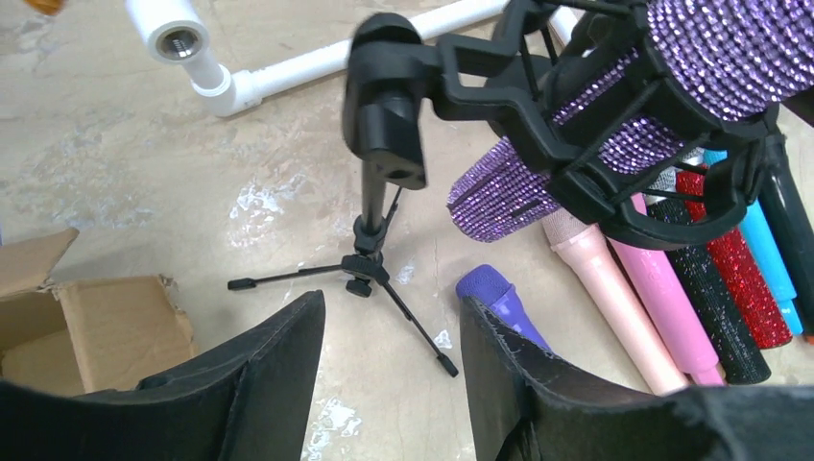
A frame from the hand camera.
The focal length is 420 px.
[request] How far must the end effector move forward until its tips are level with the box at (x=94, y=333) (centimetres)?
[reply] I'd say 3.2 cm.
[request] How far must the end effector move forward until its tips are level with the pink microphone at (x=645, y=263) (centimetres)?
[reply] I'd say 13.2 cm.
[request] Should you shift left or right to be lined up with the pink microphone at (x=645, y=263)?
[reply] Right, that's it.
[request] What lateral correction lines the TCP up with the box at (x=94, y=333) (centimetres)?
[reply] 17.3 cm left.
